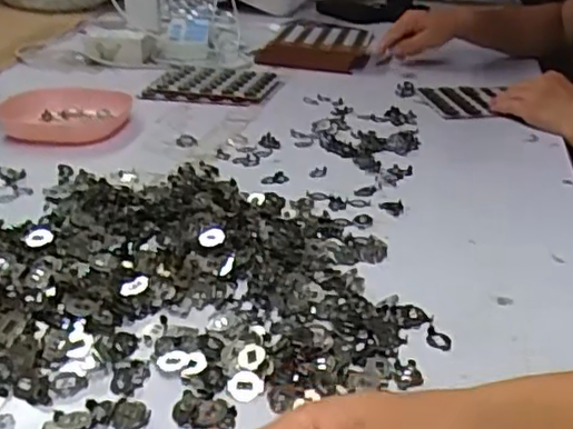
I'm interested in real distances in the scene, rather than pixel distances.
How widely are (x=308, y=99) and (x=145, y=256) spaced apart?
45.2 cm

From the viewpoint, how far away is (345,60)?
3.468ft

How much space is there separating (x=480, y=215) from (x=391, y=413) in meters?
0.393

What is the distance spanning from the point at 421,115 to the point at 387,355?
498mm

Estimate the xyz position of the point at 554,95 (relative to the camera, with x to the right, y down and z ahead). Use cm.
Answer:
(33.2, -14.8, 83.0)

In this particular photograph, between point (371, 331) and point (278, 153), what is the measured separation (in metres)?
0.324

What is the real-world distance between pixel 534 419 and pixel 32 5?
4.602 feet

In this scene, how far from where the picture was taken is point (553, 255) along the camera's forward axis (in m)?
0.560

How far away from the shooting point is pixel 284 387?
41.5 cm

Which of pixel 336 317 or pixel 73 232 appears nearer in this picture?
pixel 336 317

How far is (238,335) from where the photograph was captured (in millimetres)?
461

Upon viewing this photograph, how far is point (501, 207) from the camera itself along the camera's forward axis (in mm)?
644

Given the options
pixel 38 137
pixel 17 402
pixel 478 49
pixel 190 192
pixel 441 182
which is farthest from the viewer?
pixel 478 49

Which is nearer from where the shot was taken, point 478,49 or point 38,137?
point 38,137

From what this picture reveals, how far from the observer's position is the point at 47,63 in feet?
3.573

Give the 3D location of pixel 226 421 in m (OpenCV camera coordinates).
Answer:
(-0.033, 0.115, 0.400)

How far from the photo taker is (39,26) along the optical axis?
4.957 ft

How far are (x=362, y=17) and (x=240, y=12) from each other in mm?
250

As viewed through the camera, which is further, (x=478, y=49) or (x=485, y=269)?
(x=478, y=49)

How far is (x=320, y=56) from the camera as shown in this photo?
3.497 ft

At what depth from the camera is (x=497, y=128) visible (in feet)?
2.810

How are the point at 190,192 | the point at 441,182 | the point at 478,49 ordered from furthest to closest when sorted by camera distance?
1. the point at 478,49
2. the point at 441,182
3. the point at 190,192

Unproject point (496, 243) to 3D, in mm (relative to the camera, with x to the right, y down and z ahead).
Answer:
(178, 25, 579)
